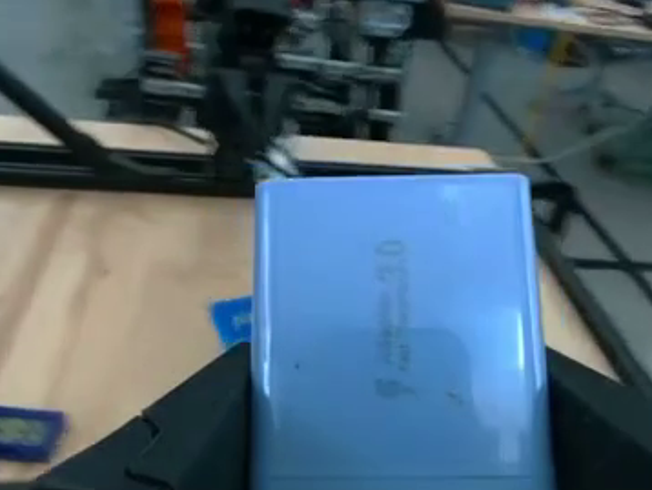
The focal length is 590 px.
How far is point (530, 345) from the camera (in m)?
0.083
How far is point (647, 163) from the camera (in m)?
2.679
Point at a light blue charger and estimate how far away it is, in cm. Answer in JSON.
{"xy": [403, 452], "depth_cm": 7.8}
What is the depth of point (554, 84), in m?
3.365
